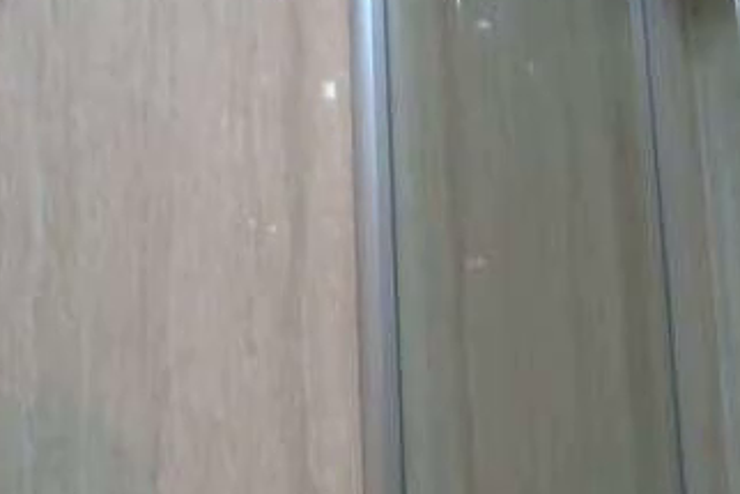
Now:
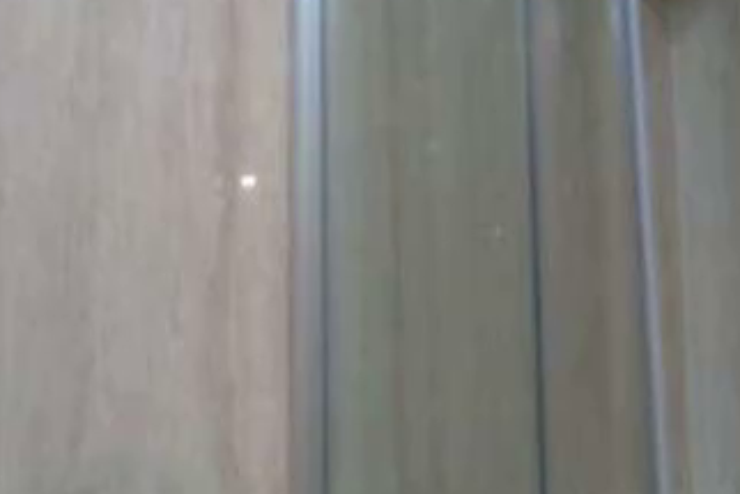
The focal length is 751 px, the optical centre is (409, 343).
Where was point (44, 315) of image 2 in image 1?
[121, 336]
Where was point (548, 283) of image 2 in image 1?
[675, 284]
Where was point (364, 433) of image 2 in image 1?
[451, 451]
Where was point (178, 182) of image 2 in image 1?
[248, 195]
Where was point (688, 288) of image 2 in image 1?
[720, 301]
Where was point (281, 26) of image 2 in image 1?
[342, 36]
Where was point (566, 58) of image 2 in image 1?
[685, 54]
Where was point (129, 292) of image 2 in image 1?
[204, 311]
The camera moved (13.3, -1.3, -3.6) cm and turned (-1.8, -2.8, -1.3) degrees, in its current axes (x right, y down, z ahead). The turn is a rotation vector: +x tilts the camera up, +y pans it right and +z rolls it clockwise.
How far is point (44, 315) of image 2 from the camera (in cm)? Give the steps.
In image 1: (121, 336)
Lens distortion: small
Corrected for the turn = (121, 336) rotated by (1.8, 2.8, 1.3) degrees = (163, 307)
Parallax in x = 163 - 44 = 119 px
Pixels from centre = 163 - 409 = -246 px
Depth = (focal length * move right - pixels from centre * move ahead) / parallax = (751 * 13.3 - (-246) * (-3.6)) / 119 = (9988.3 - 885.6) / 119 = 9102.7 / 119 = 76.5 cm
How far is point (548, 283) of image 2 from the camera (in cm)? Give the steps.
In image 1: (675, 284)
Lens distortion: small, but non-square pixels can throw off triangulation
Estimated depth: about 64.9 cm
